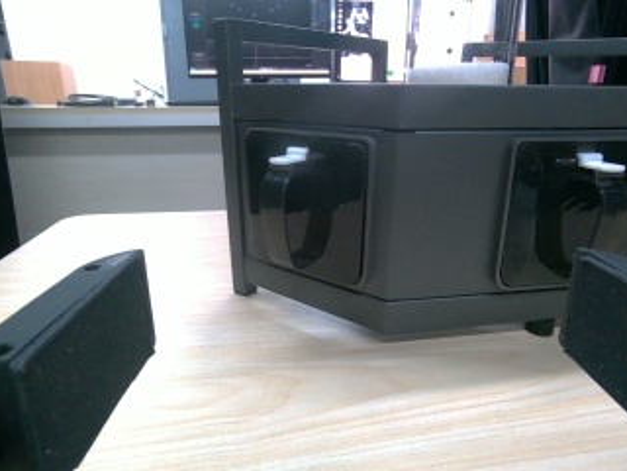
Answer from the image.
Q1. Estimate the distance from the camera to the tray-box located at (447, 187).
A1. 227 millimetres

Q2. Is pixel (580, 299) set back farther from the camera than pixel (539, 324)? Write 1 for yes and 0 for no.
A2. 0

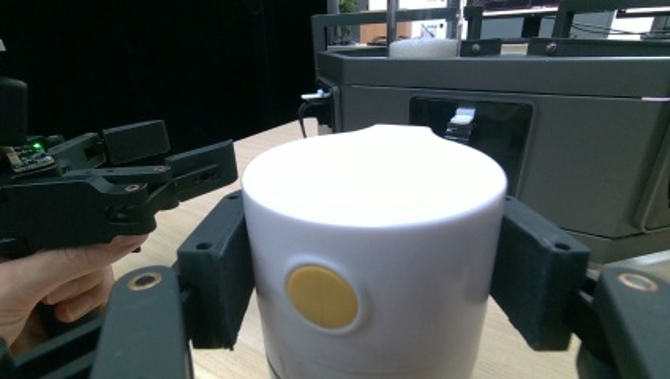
Q3. Estimate the distance from the camera to pixel (639, 109).
A3. 196 millimetres

Q4. Is pixel (580, 232) set back farther from the camera than the white container located at (372, 196)? Write 1 for yes and 0 for no.
A4. 1

